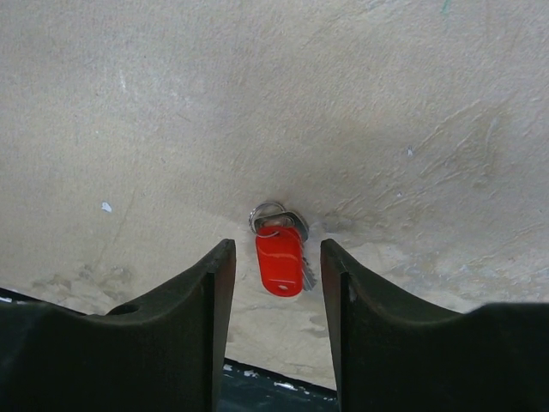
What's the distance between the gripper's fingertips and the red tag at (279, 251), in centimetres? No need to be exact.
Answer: 1 centimetre
